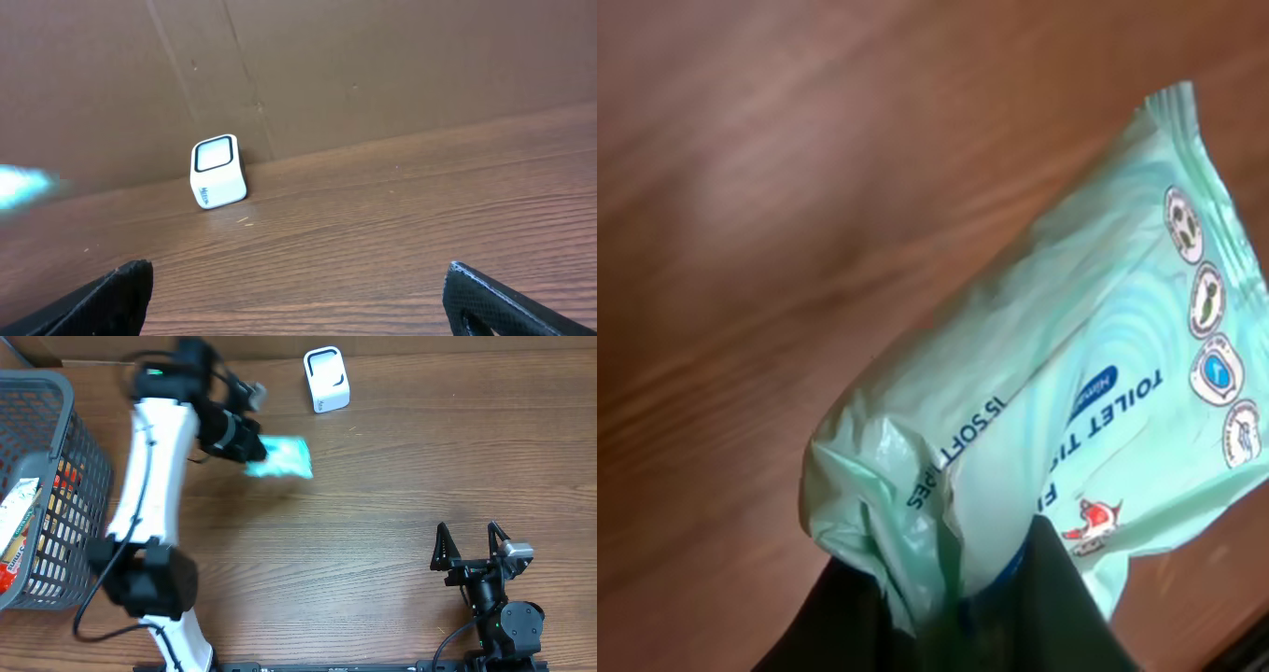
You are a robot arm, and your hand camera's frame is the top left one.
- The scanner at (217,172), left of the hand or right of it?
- left
